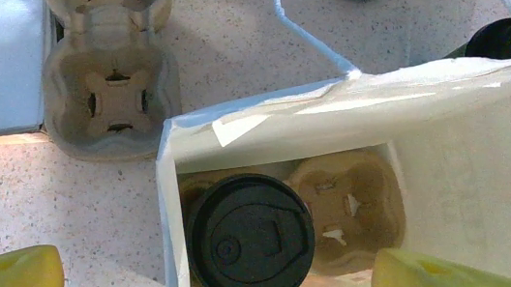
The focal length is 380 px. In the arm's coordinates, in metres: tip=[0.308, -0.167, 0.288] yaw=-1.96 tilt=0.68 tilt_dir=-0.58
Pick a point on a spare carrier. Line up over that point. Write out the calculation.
Spare carrier: pixel (107, 34)
Going straight down, the gripper lands at: (175, 219)
Offset right in the picture ≈ -0.061 m
Offset up in the picture ≈ 0.148 m
Picture right, in the arm's axes = (cos(yaw), sin(yaw)) = (cos(-1.96), sin(-1.96)) = (-0.379, -0.925)
Picture up, in the arm's axes = (-sin(yaw), cos(yaw)) = (0.925, -0.379)
Move = offset right * picture right + offset up * picture up = -0.061 * (-0.379, -0.925) + 0.148 * (0.925, -0.379) = (0.160, 0.000) m
New position = tip + move = (0.308, -0.167) + (0.160, 0.000) = (0.468, -0.167) m
Length of the move = sqrt(0.160^2 + 0.000^2) = 0.160 m
Already lined up (within 0.02 m)? 0.160 >= 0.02, so no
